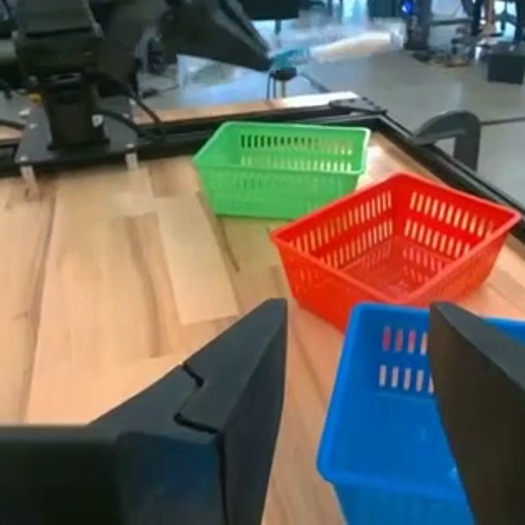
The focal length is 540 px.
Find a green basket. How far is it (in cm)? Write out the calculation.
Location: (261, 179)
Edges: (197, 167), (359, 174)
Span in pixels = sqrt((359 - 197)**2 + (174 - 167)**2) = 162 px
Physical span ~ 14.4 cm
Distance = focal length * physical span / span in pixels = 540 * 14.4 / 162 = 48.0 cm
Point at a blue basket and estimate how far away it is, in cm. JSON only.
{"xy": [387, 465], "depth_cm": 27.4}
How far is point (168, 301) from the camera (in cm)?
39.5
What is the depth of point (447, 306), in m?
0.10
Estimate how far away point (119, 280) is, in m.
0.42
